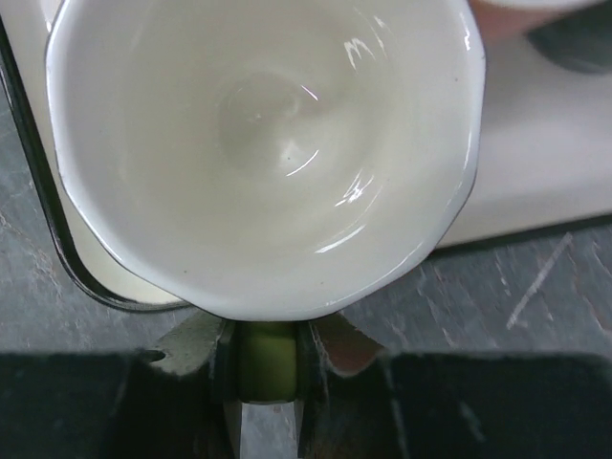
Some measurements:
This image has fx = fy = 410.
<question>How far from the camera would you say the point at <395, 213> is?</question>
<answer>9.6 centimetres.</answer>
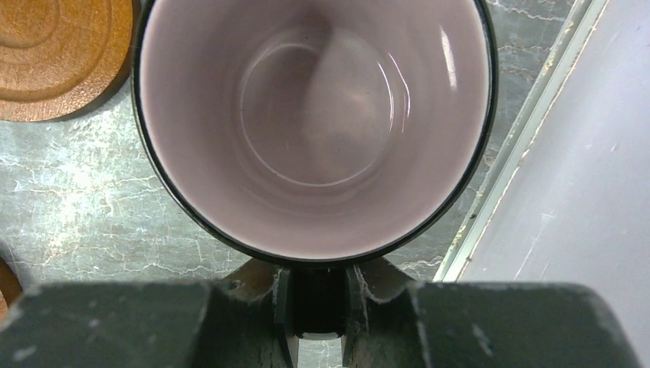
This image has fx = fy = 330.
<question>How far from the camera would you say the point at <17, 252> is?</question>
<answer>18.4 centimetres.</answer>
